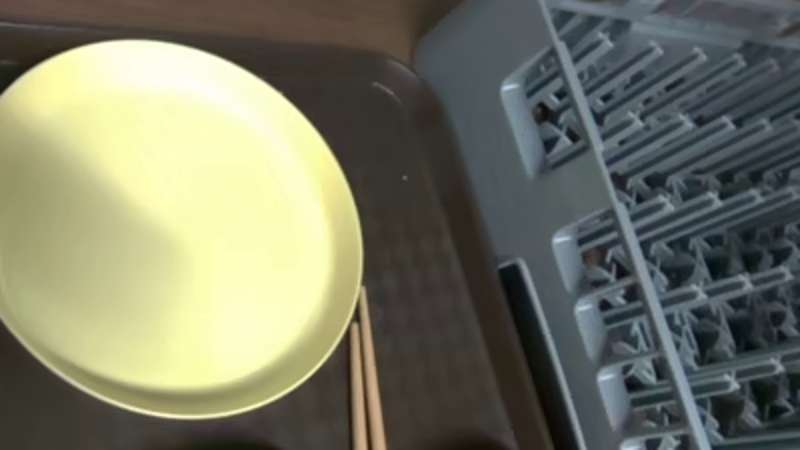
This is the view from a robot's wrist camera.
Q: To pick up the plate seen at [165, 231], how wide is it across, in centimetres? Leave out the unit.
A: 18.2
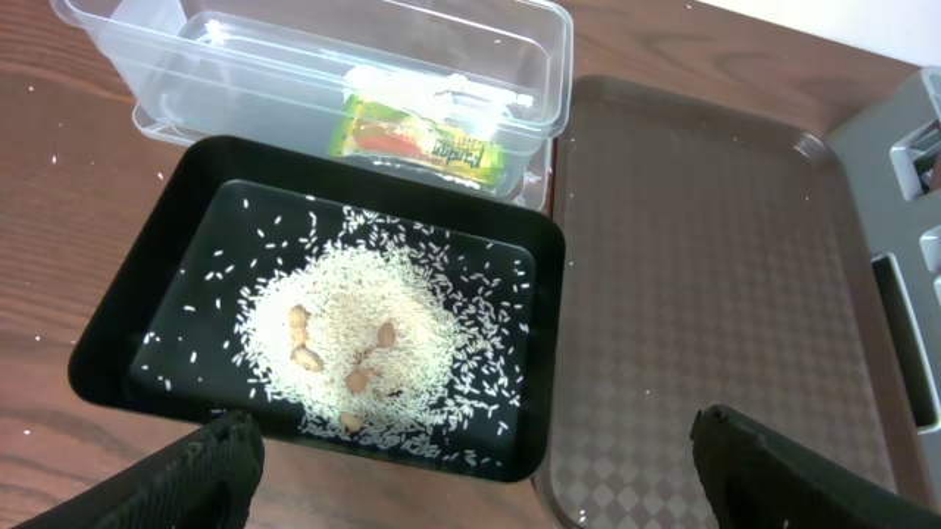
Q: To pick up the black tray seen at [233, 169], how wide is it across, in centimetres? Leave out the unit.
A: 18.9
